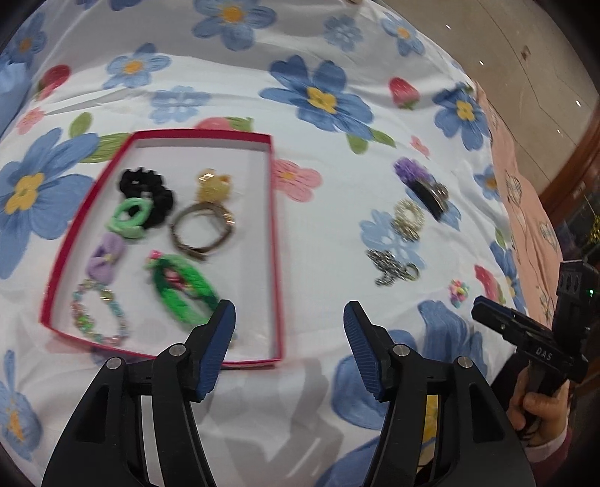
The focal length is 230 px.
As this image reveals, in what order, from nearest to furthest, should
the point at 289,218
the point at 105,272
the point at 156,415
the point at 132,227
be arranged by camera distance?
the point at 156,415, the point at 105,272, the point at 132,227, the point at 289,218

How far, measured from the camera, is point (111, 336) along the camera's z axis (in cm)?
13.9

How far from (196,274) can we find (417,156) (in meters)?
0.585

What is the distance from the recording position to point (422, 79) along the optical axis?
483mm

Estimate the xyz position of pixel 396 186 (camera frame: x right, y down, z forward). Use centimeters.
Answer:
(19.2, -10.7, 37.4)

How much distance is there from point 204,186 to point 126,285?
5.01 inches

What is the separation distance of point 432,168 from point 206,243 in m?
0.589

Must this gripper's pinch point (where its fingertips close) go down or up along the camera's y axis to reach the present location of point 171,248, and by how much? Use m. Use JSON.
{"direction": "up", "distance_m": 0.032}

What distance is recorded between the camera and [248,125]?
1.079 feet

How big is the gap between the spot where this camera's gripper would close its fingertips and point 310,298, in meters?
0.082

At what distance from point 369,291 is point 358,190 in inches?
6.46

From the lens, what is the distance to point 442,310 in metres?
0.219

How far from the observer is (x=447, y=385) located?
57 millimetres

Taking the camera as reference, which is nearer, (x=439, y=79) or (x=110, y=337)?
(x=110, y=337)

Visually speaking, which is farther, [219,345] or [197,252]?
[197,252]

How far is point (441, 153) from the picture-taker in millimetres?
558

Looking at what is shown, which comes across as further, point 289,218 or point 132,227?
point 289,218

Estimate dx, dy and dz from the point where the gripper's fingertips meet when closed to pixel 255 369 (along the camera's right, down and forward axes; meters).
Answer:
(-0.023, 0.050, 0.011)

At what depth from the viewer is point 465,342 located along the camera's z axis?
211 millimetres

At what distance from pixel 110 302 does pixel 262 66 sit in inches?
20.60

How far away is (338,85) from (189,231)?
0.526 metres

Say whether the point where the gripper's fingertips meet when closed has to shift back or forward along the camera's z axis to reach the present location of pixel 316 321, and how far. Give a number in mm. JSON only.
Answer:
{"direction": "forward", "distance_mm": 65}

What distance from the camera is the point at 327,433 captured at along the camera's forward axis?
131 millimetres

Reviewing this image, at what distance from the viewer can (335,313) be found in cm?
20.7

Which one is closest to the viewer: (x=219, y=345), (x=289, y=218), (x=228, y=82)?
(x=219, y=345)

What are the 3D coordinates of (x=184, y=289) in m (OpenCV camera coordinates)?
(-0.083, 0.034, 0.169)

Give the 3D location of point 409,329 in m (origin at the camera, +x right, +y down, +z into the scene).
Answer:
(0.111, 0.077, 0.182)
